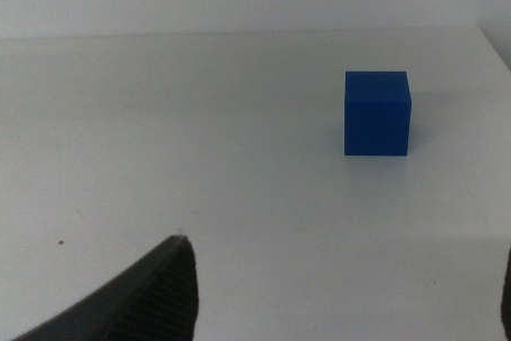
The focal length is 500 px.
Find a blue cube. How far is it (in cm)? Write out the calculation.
Position in the image: (377, 95)
Opposite edges: (377, 72), (377, 154)
Apparent span = 154 - 72 = 82 px
Physical span ≈ 6.5 cm
Depth = focal length · physical span / apparent span = 500 · 6.5 / 82 = 39.6 cm
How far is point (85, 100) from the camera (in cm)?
48.0
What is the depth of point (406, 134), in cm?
38.0
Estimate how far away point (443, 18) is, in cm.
60.3
